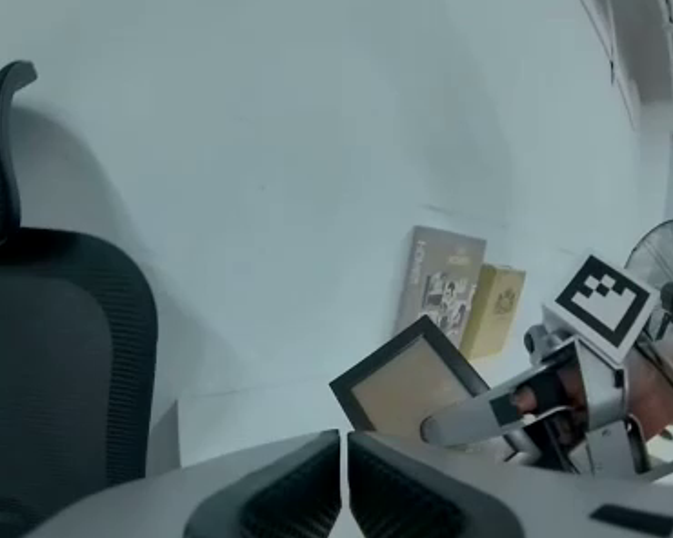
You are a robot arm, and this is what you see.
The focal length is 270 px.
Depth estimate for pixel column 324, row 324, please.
around 423 mm
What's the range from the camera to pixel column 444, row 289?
around 485 mm
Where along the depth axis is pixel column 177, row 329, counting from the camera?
around 318 mm
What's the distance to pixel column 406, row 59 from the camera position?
around 375 mm
